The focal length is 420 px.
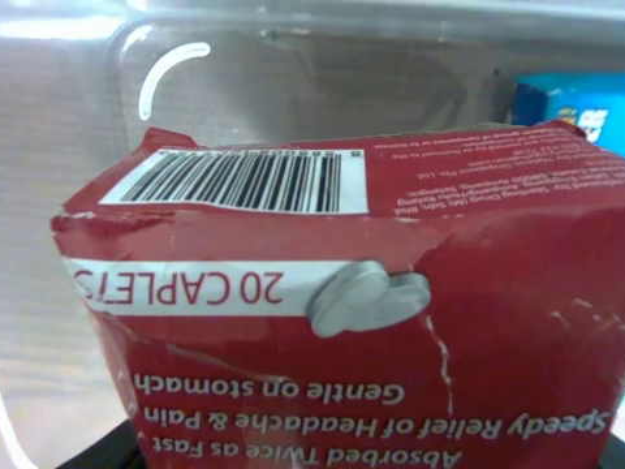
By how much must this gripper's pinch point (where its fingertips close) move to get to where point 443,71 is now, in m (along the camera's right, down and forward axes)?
(0.032, -0.083, 0.028)

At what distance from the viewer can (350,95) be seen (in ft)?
0.42

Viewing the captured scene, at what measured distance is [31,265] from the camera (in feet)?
0.54

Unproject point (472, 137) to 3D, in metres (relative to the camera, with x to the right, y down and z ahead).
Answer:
(0.028, -0.017, 0.072)

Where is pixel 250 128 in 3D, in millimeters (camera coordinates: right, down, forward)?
(-19, -34, 136)

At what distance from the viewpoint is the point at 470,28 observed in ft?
0.39

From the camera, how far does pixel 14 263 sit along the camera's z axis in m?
0.17

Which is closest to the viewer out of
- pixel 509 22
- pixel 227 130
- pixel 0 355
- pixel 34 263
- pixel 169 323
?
pixel 169 323

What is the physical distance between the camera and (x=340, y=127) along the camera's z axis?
13.3 centimetres

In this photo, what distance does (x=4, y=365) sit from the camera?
0.617 feet

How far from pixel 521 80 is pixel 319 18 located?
0.06m

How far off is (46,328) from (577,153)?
0.19 m

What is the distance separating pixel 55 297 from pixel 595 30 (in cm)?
20.6

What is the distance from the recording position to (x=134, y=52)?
5.13 inches

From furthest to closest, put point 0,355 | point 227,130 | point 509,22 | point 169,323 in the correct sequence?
point 0,355 → point 227,130 → point 509,22 → point 169,323

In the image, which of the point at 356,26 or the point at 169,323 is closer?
the point at 169,323

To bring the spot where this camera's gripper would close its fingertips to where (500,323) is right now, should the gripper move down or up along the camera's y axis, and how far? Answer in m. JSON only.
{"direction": "up", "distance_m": 0.023}

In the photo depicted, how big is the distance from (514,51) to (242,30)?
80mm

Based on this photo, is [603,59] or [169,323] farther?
[603,59]

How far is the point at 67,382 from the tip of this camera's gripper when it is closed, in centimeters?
14.9

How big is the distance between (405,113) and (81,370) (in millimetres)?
168

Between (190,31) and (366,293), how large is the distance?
0.359 ft

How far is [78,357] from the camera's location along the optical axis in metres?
0.18

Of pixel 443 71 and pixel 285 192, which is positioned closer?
pixel 285 192

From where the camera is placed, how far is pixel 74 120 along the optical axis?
0.462 feet

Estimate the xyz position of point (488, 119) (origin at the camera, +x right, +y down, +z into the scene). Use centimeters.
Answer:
(5.5, -3.6, 12.7)

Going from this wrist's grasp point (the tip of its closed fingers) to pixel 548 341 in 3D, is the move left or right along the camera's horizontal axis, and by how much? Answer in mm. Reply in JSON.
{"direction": "right", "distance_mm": 23}
